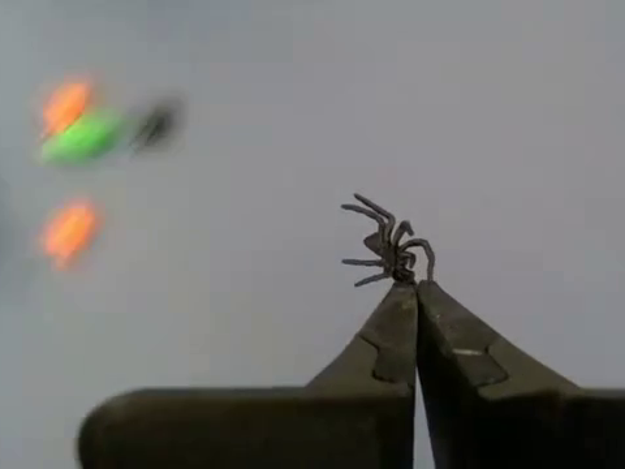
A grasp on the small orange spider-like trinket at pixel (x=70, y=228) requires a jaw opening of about 4 centimetres.
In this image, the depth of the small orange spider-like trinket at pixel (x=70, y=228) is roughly 24 centimetres.
